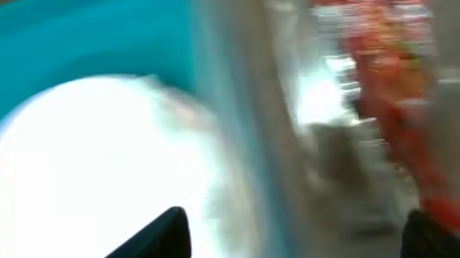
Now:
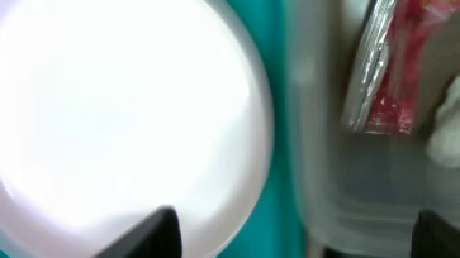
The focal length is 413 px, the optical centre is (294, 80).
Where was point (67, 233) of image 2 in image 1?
out of view
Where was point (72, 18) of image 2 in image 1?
[80, 178]
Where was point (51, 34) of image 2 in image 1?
[64, 196]
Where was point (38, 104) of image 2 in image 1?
out of view
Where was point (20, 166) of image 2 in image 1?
out of view
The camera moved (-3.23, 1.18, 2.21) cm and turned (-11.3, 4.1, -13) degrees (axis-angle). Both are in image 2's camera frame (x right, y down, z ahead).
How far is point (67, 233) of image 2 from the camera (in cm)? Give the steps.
In image 1: out of view, so can't triangulate
Depth ≈ 24.0 cm
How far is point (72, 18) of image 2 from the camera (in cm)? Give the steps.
In image 1: (80, 178)
Lens distortion: small
With the camera's turn undone = (80, 178) rotated by (11.3, -4.1, 13) degrees = (37, 43)
Shift in x = 37 − 72 = -35 px
Pixels from centre = 37 − 294 = -257 px
Depth = (focal length × move right − pixels from centre × move ahead) ÷ shift = (413 × (-3.23) − (-257) × 2.21) ÷ (-35) = (-1333.99 − (-567.97)) ÷ (-35) = -766.02 ÷ (-35) = 21.9 cm
